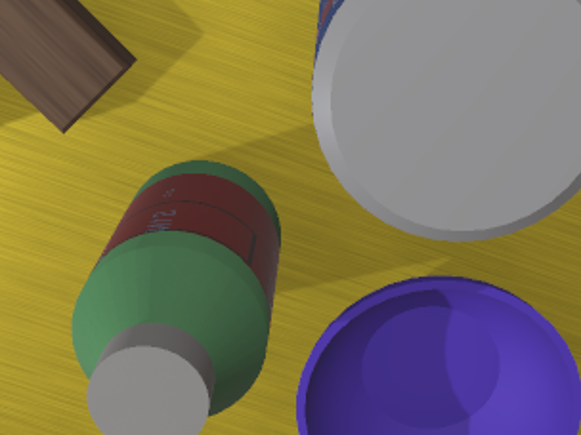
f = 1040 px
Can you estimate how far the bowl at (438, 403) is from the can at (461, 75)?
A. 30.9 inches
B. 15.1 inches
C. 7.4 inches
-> C. 7.4 inches
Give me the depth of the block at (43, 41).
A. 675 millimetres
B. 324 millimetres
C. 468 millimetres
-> B. 324 millimetres
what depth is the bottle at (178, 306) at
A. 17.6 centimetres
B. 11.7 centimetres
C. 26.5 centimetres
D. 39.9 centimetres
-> C. 26.5 centimetres
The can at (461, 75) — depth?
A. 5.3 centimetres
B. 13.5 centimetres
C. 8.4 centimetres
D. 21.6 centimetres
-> D. 21.6 centimetres
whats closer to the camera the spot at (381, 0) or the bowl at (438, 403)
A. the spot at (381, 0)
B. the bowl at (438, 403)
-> A. the spot at (381, 0)
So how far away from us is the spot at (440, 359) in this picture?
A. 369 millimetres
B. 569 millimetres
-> A. 369 millimetres
